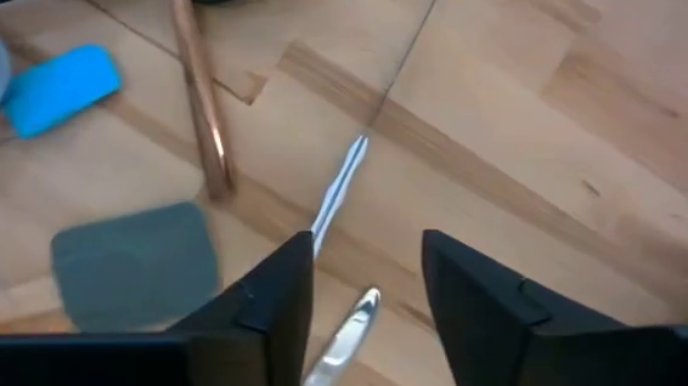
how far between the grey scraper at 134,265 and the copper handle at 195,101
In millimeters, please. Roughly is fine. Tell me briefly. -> Approximately 92 mm.
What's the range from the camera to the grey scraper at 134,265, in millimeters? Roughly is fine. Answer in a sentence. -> The grey scraper at 134,265 sits about 206 mm away.
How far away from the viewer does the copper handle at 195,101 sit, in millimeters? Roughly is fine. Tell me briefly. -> Somewhere near 208 mm.
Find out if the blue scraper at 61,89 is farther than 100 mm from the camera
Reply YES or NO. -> YES.
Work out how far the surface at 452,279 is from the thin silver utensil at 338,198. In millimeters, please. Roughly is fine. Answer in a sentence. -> It's about 130 mm.
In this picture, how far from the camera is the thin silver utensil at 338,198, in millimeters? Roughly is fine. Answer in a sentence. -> It's roughly 214 mm from the lens.
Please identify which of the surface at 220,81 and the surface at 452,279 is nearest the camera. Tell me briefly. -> The surface at 452,279, I think.
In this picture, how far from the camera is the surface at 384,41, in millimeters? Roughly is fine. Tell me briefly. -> Close to 208 mm.
